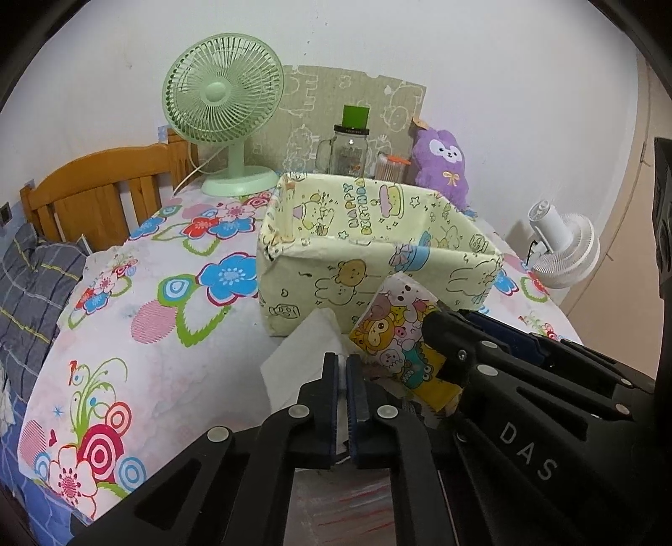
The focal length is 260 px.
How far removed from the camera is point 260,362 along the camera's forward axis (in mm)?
200

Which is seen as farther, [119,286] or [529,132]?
[529,132]

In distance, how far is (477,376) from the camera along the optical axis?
6.4 centimetres

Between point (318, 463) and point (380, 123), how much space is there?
2.208 feet

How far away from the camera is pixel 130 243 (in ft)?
0.989

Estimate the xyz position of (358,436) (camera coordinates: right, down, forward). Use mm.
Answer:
(6, 43, 70)

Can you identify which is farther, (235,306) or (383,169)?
(383,169)

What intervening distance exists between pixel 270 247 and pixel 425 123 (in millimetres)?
602

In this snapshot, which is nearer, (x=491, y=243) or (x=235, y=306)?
(x=491, y=243)

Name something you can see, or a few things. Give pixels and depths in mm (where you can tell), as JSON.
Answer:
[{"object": "yellow cartoon-print fabric box", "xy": [336, 290], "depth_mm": 182}, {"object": "packet", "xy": [399, 332], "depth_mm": 149}, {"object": "wooden headboard", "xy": [97, 193]}, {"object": "white cloth", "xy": [300, 351], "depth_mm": 163}]

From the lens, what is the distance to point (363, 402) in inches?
3.29

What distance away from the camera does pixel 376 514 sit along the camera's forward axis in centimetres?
12.0

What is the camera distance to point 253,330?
22.3cm

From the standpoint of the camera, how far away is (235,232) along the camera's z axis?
13.61 inches

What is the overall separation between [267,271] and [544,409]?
6.34 inches

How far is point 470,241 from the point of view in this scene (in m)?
0.225

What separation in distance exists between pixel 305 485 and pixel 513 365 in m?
0.143

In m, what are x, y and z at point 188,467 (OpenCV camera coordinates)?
(-0.041, 0.048, 0.050)
